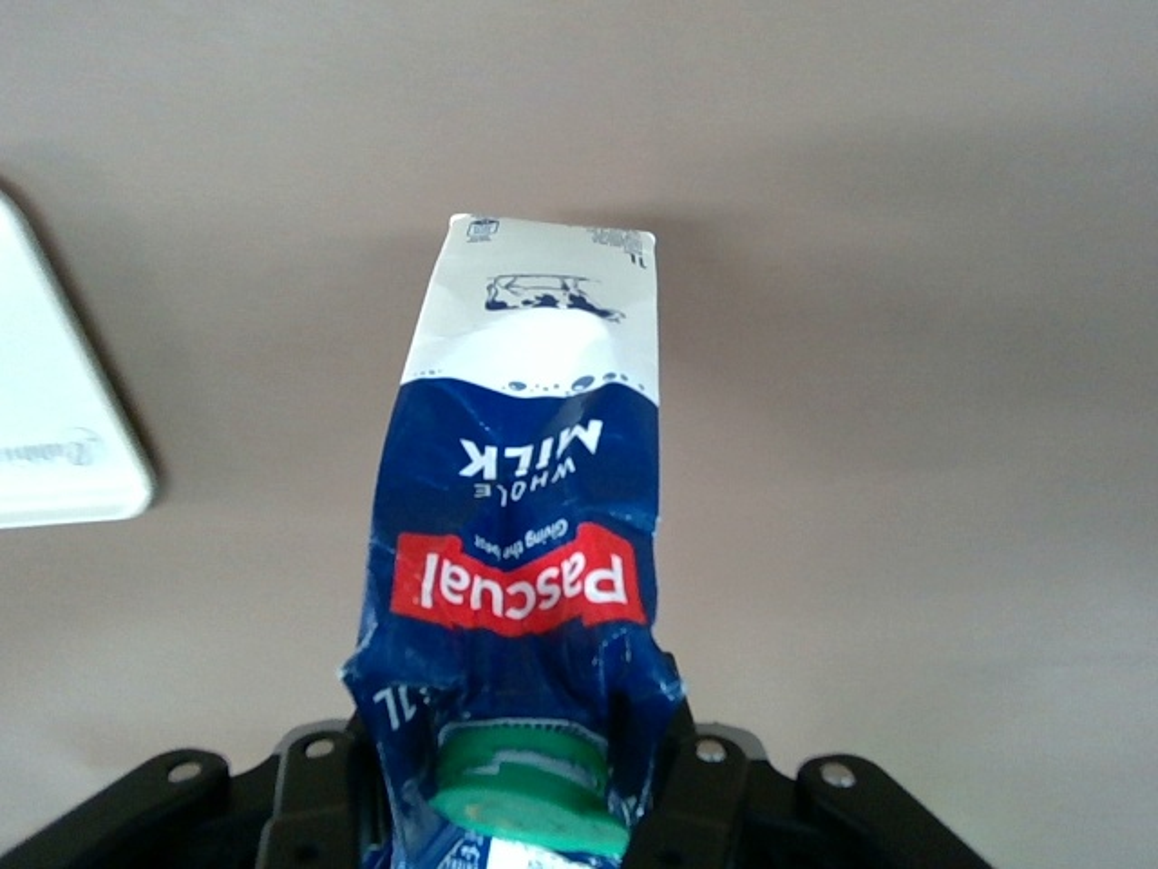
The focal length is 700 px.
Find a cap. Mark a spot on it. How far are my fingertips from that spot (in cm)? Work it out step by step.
Where the fingertips would meet: at (537, 692), depth: about 16.4 cm
Cap: at (527, 784), depth: about 11.4 cm
Forward = object depth - fingertip depth = 11.4 - 16.4 = -5.0 cm
Right of the fingertips: about 0.2 cm
Down from the fingertips: about -0.3 cm
Distance = sqrt(forward^2 + right^2 + down^2) = sqrt((-5.0)^2 + 0.2^2 + (-0.3)^2) = 5.0 cm
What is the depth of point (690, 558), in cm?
44.9
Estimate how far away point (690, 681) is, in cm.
50.5
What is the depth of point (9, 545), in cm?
49.1
